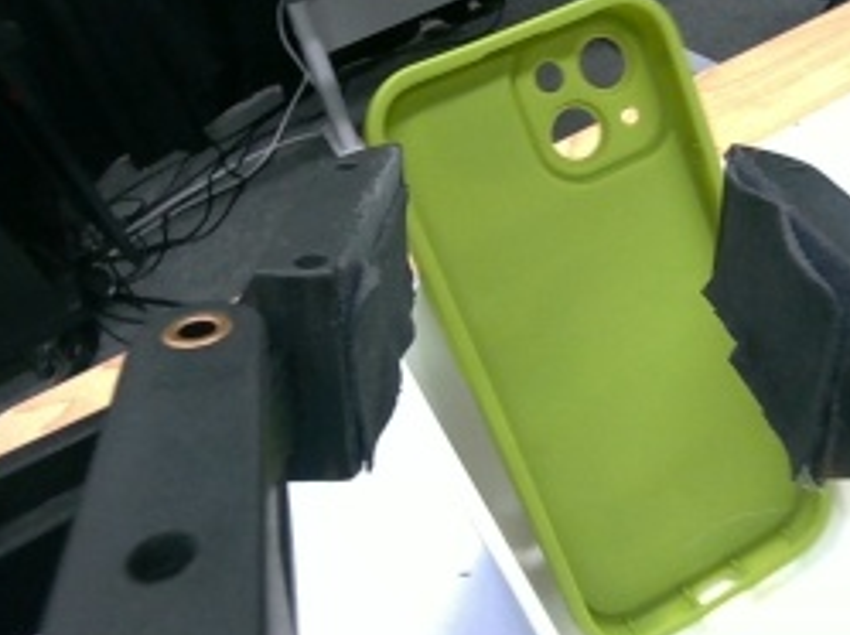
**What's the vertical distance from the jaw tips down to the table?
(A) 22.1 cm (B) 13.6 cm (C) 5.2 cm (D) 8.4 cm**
(B) 13.6 cm

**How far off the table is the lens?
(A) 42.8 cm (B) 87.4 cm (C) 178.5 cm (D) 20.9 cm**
(D) 20.9 cm

